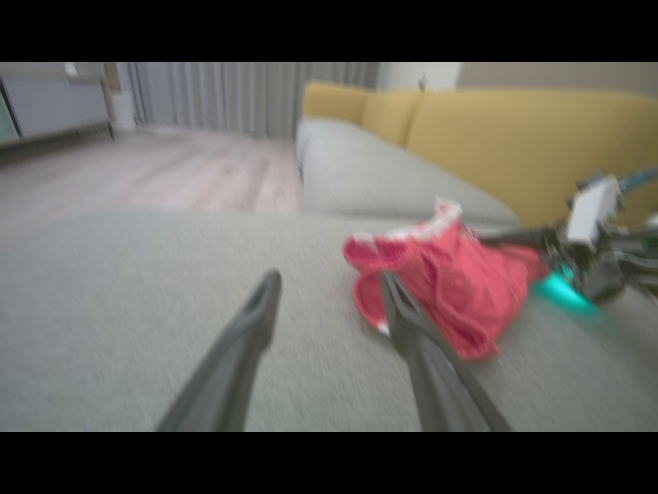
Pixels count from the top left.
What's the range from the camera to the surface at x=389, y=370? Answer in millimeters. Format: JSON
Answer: {"result_mm": 173}
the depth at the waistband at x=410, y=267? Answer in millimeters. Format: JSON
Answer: {"result_mm": 180}
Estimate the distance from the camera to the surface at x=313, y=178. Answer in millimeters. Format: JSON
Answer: {"result_mm": 884}
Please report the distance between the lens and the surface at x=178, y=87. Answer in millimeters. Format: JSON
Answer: {"result_mm": 2852}
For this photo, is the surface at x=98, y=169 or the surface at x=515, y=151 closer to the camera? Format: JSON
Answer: {"result": "surface at x=515, y=151"}
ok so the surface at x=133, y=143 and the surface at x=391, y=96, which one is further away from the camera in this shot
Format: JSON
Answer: {"result": "surface at x=133, y=143"}
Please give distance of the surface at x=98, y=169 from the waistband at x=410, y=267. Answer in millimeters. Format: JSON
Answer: {"result_mm": 2048}
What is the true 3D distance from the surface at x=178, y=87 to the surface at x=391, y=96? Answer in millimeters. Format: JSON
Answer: {"result_mm": 2600}
